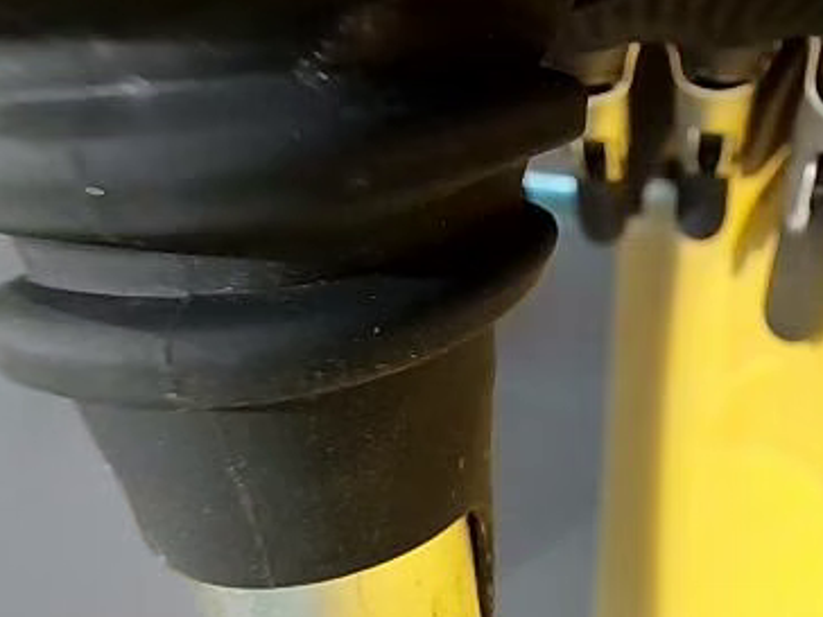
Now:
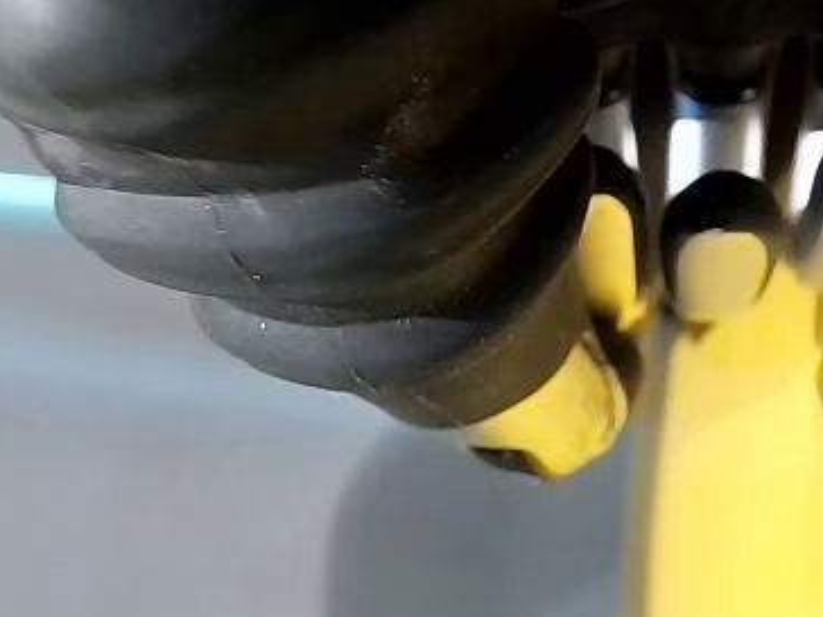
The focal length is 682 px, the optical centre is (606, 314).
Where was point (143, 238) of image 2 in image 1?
moved
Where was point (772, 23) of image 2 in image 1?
on the gripper
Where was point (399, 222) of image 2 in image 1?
on the gripper
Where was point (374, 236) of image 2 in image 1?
on the gripper
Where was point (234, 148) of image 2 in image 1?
on the gripper
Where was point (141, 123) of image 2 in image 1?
on the gripper
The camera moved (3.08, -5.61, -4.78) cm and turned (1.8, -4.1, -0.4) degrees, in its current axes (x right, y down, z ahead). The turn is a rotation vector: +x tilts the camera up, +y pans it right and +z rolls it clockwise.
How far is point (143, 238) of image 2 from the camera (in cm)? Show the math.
Same point in image 1: it moved, so can't triangulate
Estimated depth ≈ 6.5 cm
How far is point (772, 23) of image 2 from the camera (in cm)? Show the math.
Same point in image 1: it moves with the camera, so can't triangulate
Estimated depth ≈ 8.7 cm
